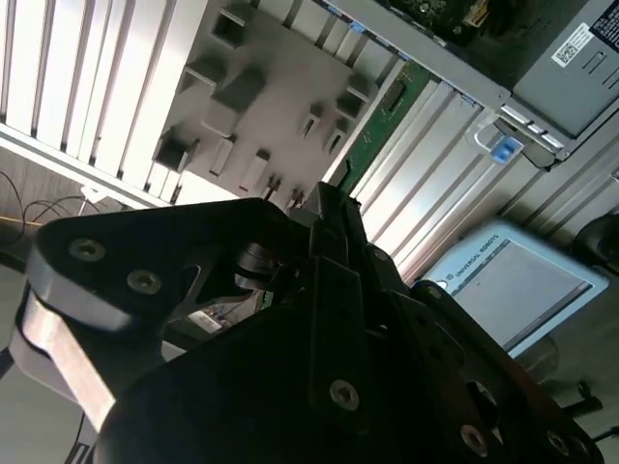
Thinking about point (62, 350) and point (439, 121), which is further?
point (439, 121)

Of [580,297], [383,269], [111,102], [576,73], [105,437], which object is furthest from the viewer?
[580,297]

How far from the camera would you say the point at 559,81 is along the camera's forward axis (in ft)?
0.885

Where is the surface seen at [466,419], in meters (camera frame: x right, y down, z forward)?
(0.029, 0.035, 0.070)

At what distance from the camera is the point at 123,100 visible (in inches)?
18.55

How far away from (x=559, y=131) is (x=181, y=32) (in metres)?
0.386

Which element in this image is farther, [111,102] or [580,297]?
[580,297]

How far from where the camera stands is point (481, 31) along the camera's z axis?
14.53 inches

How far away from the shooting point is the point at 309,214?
140 mm

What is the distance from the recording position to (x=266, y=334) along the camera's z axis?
77 millimetres

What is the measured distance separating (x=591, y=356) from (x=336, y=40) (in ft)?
6.945

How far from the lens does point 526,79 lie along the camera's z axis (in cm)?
27.1

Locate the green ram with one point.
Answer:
[372,145]

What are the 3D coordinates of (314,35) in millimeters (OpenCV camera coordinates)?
(7, -211, 415)

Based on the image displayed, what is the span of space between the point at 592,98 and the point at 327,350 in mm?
308

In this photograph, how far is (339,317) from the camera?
83 mm

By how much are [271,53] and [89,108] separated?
0.248 metres

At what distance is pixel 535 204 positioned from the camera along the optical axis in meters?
0.504
